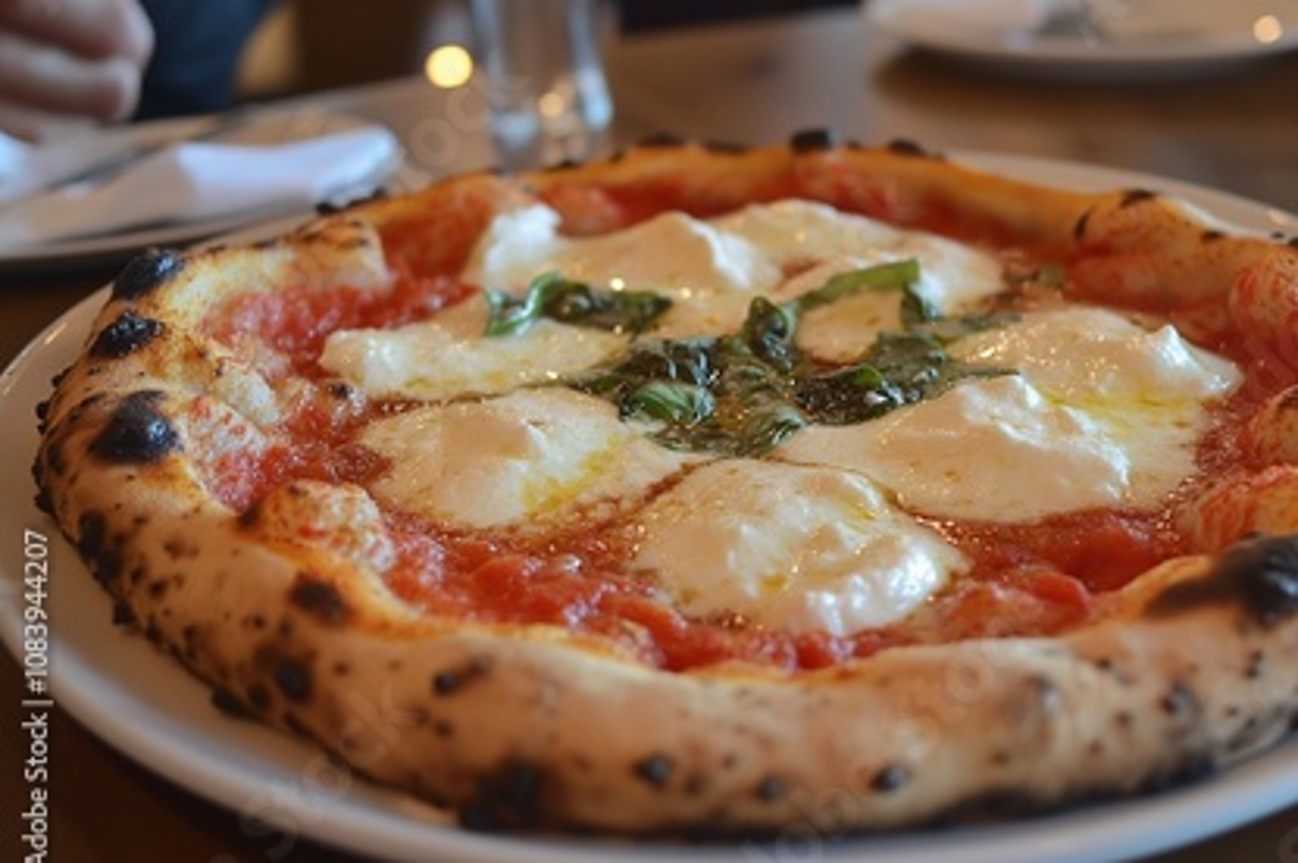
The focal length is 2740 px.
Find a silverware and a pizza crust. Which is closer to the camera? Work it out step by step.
Silverware: at (139, 154), depth ~ 85.4 cm
Pizza crust: at (824, 726), depth ~ 51.7 cm
Depths: 51.7 < 85.4
Answer: pizza crust
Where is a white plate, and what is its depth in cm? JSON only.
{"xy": [1136, 54], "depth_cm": 99.1}
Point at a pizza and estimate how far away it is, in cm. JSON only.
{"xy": [774, 483], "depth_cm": 61.0}
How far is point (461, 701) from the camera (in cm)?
52.3
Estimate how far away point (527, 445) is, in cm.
63.3
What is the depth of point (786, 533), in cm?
59.3
